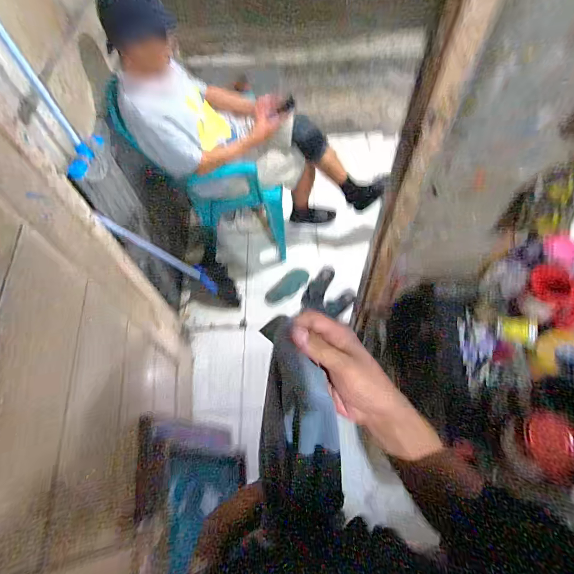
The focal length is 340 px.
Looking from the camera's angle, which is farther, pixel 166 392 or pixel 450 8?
pixel 166 392

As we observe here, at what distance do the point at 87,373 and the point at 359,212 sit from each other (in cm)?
129.1

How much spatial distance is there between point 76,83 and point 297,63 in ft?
5.100

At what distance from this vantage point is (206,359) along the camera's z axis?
5.184 feet

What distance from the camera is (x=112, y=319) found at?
0.908m

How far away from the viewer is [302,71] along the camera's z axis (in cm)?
217.8

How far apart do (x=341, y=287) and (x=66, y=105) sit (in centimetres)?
120.9

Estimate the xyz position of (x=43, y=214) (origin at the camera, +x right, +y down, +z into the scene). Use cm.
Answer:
(-49.3, -14.6, 69.2)

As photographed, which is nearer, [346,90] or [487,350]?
[487,350]

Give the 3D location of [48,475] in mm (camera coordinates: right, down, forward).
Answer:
(-414, 329, 595)

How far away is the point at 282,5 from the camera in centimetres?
196.2

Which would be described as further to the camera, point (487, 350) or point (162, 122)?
point (162, 122)

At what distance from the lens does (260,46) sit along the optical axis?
2.077 meters

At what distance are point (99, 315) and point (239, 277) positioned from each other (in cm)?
88.6

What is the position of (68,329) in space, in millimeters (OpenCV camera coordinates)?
(-462, 91, 724)

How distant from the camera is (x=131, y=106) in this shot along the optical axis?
1.169m

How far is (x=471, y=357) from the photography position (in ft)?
2.905

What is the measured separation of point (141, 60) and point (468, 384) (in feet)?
4.522

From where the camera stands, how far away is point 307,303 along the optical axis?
1662 millimetres

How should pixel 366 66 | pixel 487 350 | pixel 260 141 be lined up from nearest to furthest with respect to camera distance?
pixel 487 350, pixel 260 141, pixel 366 66

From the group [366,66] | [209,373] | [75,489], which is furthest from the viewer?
[366,66]

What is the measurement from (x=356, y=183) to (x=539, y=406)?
1.107 metres

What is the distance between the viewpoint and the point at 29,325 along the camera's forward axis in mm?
614
